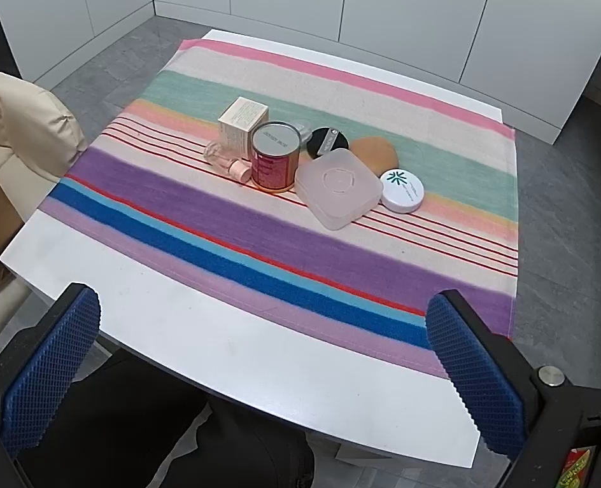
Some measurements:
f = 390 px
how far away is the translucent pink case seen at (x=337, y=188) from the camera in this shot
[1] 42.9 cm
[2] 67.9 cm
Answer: [1]
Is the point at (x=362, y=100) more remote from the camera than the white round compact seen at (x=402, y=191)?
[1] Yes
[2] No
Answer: [1]
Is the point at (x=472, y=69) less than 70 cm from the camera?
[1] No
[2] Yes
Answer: [1]
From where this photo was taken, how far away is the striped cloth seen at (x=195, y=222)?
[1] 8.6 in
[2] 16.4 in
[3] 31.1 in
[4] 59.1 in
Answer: [2]
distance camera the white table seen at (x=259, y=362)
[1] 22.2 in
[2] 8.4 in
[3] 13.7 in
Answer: [3]
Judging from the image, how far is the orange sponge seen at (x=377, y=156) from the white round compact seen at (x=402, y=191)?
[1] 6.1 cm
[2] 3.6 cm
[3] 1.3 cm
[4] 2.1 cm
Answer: [1]
